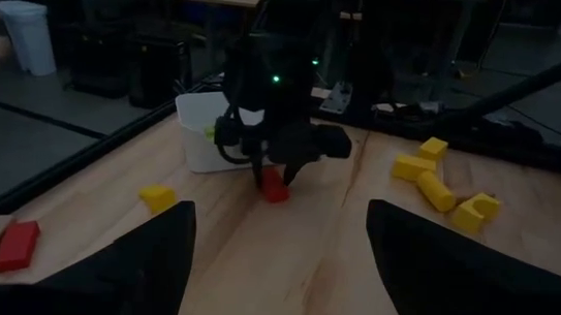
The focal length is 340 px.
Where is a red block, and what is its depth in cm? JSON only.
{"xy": [13, 256], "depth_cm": 35.6}
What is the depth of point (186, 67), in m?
2.597
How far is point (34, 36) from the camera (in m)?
3.121
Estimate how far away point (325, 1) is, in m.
0.350
